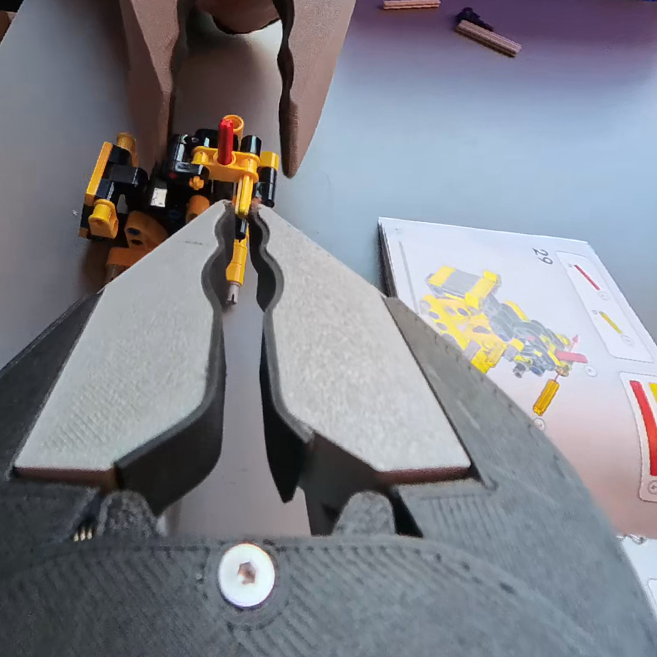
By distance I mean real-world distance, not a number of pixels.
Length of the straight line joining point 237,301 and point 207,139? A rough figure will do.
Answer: Roughly 7 cm
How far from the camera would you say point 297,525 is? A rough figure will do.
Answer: Roughly 17 cm
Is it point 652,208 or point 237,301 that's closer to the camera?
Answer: Point 237,301
